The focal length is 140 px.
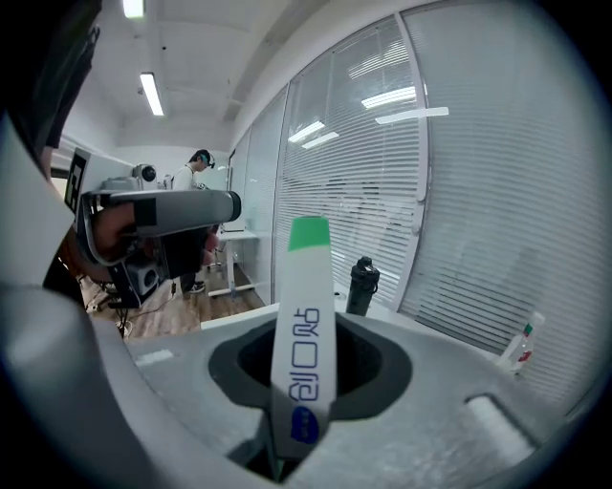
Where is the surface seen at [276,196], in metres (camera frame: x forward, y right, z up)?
(1.202, -0.272, 0.393)

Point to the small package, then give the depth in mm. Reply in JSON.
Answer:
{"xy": [304, 325], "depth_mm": 70}

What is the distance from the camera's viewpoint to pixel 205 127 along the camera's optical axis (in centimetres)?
250.6

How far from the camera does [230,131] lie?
2.90 metres

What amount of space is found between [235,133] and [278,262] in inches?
124.72

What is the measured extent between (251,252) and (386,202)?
172.2cm

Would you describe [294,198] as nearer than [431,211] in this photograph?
No

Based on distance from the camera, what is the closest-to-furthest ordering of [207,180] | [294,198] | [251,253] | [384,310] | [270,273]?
[384,310] → [294,198] → [270,273] → [251,253] → [207,180]

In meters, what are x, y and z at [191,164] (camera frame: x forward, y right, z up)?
(1.228, -1.282, 0.849)

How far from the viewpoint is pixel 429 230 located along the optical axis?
40.4 cm

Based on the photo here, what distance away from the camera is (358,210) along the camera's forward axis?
62.3cm

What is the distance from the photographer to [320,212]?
2.650 feet

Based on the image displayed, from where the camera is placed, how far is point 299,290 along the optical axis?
8.2cm

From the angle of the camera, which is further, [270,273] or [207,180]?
[207,180]

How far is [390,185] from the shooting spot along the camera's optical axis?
497 mm

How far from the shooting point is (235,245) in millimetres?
2578

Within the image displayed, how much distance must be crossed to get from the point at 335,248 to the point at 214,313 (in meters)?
1.44

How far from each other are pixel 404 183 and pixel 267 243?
1.24m
